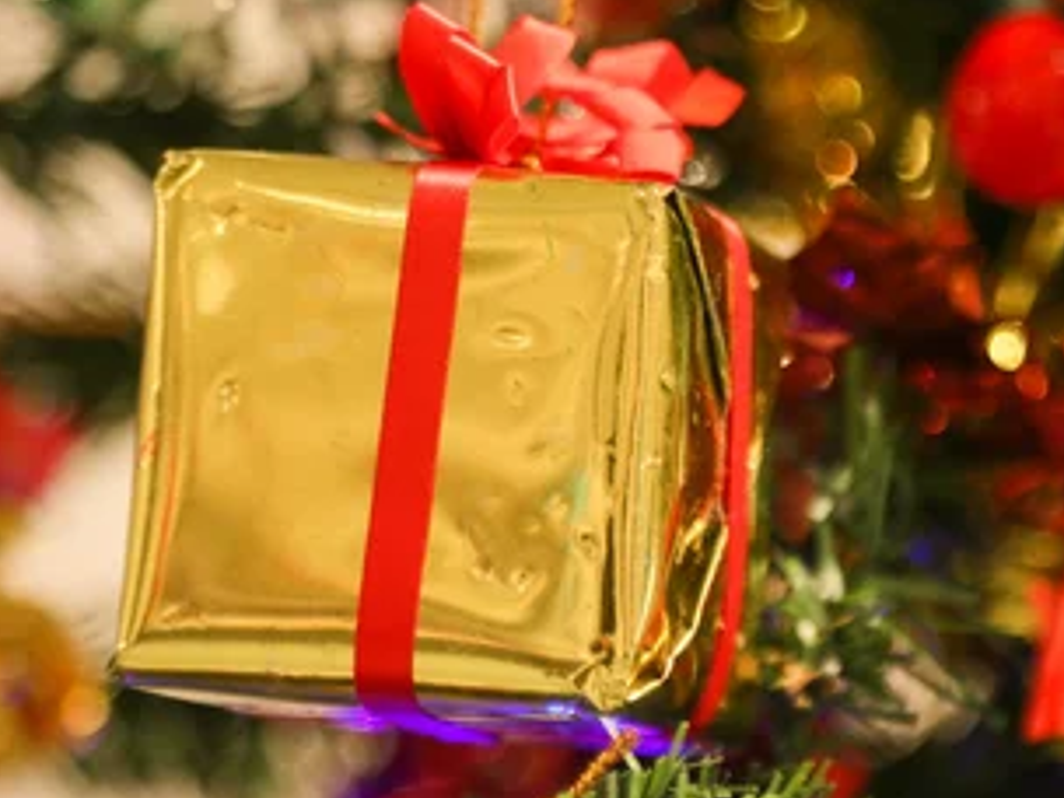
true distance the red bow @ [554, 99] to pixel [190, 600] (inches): 2.7
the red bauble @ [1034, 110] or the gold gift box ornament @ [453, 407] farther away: red bauble
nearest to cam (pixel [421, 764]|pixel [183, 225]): pixel [183, 225]
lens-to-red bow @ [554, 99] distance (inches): 11.9
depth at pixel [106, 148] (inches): 13.8
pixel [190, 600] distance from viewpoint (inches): 10.7
